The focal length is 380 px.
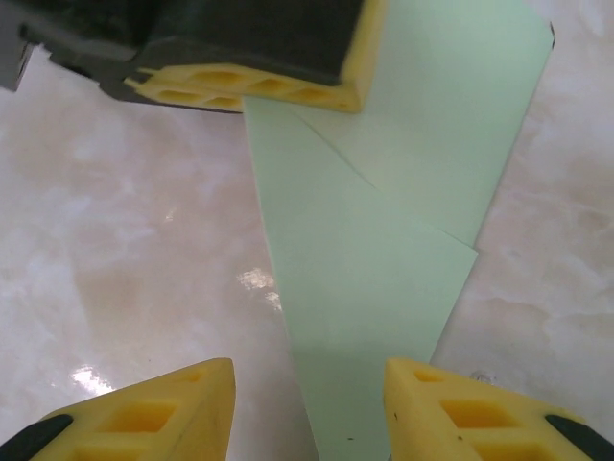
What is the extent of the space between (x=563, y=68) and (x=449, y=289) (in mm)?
100

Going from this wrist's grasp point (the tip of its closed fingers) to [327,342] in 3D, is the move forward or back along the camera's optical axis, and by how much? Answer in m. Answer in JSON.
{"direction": "forward", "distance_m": 0.031}

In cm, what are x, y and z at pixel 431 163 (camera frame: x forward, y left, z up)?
(13.9, -4.6, 2.6)

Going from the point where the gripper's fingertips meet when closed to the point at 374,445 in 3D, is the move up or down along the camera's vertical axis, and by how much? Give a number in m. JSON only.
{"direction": "down", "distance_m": 0.029}

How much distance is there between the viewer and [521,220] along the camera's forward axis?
13.0cm

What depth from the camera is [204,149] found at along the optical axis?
0.15 m

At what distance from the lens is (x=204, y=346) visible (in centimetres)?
12.7

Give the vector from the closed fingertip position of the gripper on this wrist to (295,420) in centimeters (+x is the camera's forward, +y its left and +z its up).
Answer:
(2.5, 0.5, -2.3)

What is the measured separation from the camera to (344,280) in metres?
0.13

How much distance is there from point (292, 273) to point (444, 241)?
0.05 m

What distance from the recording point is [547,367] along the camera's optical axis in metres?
0.12

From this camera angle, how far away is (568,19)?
0.497 ft

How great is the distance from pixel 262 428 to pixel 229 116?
0.11m

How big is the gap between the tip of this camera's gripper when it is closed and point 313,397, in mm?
31

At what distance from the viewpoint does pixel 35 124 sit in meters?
0.16

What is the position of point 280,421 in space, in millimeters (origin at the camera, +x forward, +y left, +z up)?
(118, 8, -59)

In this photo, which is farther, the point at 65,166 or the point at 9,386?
the point at 65,166

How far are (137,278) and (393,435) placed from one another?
0.330 ft

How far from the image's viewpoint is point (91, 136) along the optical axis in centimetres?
15.5

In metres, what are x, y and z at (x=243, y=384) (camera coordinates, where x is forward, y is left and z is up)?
(0.122, 0.021, -0.049)

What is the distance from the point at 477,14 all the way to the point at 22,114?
19.8cm

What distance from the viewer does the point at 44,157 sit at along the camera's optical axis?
0.15 metres

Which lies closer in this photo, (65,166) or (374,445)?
(374,445)

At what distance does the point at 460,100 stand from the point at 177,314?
132 millimetres
